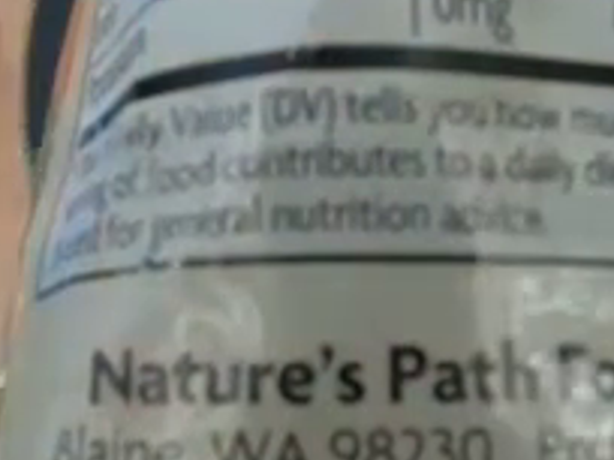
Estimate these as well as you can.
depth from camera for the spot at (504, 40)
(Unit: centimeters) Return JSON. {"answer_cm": 6.1}
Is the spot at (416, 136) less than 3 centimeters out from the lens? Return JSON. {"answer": false}
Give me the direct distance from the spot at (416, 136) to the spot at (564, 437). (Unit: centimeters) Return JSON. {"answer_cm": 1.9}
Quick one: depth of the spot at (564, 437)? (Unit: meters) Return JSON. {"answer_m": 0.050}
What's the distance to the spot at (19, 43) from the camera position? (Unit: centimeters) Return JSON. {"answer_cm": 40.7}
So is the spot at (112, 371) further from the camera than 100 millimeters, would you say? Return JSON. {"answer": false}
